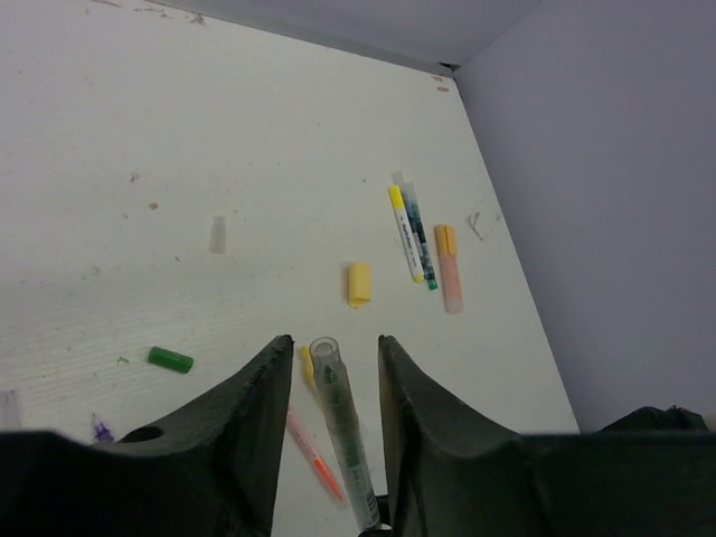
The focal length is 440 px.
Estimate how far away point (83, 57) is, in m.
0.354
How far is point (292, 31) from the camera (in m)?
0.527
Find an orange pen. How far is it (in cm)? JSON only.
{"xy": [314, 461], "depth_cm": 37.4}
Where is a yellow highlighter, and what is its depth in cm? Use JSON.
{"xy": [445, 237], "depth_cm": 56.9}
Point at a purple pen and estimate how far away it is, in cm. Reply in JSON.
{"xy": [105, 433], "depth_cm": 28.3}
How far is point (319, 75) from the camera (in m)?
0.529
